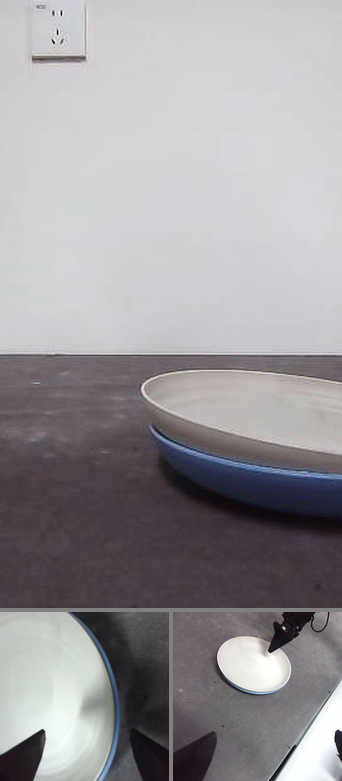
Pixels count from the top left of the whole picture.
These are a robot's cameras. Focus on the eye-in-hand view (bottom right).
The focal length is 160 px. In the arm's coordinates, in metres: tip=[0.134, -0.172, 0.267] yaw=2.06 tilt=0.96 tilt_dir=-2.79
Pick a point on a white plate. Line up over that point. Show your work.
White plate: pixel (253, 664)
Spot straight below the gripper: (254, 778)
Gap right in the picture ≈ -0.026 m
Gap up in the picture ≈ 0.295 m
Picture right, in the arm's axes = (cos(yaw), sin(yaw)) = (cos(2.06), sin(2.06)) = (-0.470, 0.883)
Picture up, in the arm's axes = (-sin(yaw), cos(yaw)) = (-0.883, -0.470)
Move = gap right * picture right + gap up * picture up = -0.026 * (-0.470, 0.883) + 0.295 * (-0.883, -0.470) = (-0.248, -0.162) m
Goal = tip + move = (0.134, -0.172) + (-0.248, -0.162) = (-0.114, -0.334) m
Distance to move = sqrt((-0.248)^2 + (-0.162)^2) = 0.296 m
Lined up already (within 0.02 m)? 0.296 >= 0.02, so no
